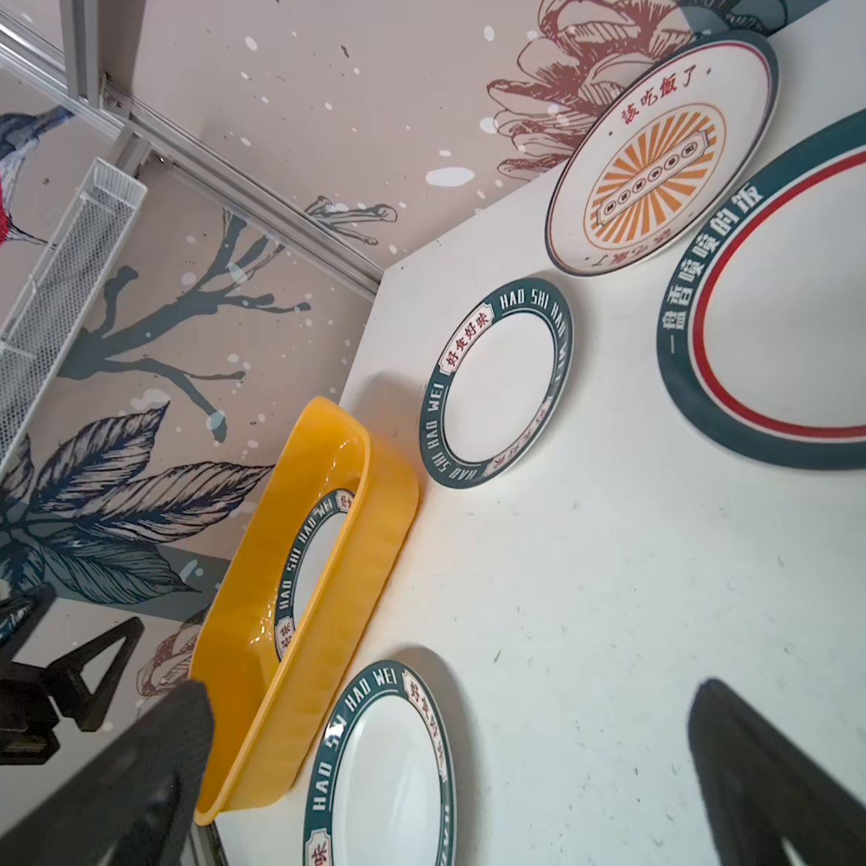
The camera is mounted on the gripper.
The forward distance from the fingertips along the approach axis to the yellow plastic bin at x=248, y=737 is 7.3 in.
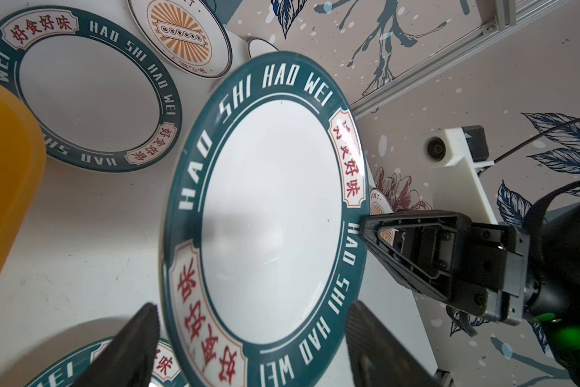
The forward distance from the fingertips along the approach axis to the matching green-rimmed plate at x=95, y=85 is 8.9 in.
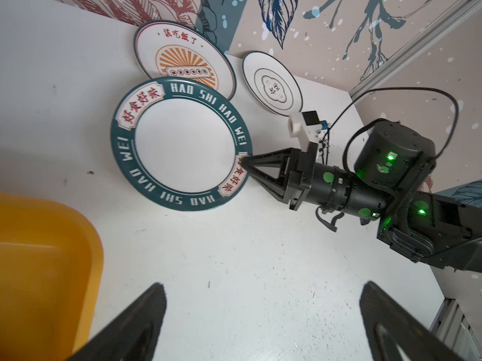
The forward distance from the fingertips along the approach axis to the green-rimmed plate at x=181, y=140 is 8.8 in.
